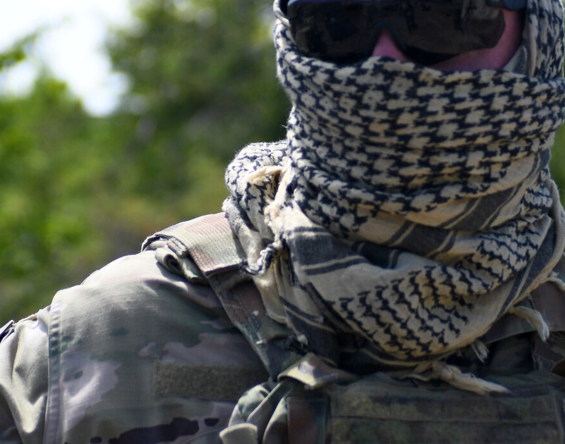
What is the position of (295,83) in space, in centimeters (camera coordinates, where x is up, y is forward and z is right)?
(20, 172, 2)

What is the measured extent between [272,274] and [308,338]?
0.36 ft

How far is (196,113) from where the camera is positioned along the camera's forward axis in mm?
18461

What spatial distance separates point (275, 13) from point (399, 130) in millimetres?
318

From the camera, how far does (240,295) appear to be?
1775 mm

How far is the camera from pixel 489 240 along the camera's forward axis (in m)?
1.66

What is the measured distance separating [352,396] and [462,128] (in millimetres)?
400

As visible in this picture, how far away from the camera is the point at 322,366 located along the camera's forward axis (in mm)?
1629

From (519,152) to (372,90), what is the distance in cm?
24

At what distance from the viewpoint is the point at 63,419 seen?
168 cm

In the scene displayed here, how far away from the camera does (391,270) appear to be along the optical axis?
1.61 m

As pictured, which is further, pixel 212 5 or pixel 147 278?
pixel 212 5

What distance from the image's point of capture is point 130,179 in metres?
19.4

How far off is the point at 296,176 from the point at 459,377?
378 mm

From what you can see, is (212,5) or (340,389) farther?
(212,5)

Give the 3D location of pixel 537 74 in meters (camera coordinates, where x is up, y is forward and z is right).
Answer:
(0.22, 1.73, 0.37)

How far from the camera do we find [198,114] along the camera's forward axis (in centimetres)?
1848

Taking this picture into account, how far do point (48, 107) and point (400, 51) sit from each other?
2161 cm

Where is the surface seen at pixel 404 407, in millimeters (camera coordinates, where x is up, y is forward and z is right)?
(-260, 1630, 170)

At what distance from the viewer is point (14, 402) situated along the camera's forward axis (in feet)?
5.61

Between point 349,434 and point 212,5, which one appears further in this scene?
point 212,5
